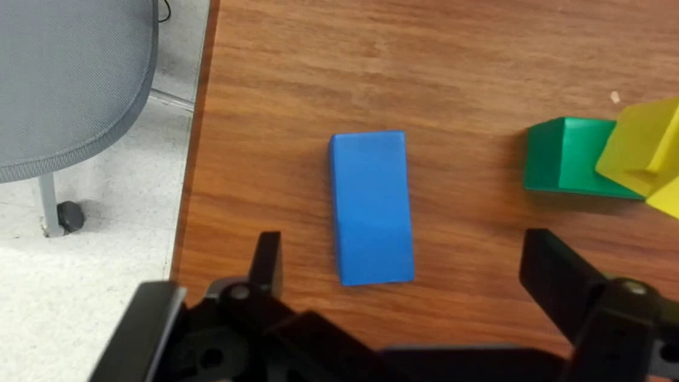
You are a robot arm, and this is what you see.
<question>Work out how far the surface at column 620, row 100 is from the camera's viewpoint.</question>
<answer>215mm</answer>
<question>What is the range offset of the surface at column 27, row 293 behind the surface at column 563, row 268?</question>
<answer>855mm</answer>
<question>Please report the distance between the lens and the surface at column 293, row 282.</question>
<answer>210mm</answer>
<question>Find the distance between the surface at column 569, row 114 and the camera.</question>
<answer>214mm</answer>
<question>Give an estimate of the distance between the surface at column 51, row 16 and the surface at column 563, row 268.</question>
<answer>574mm</answer>
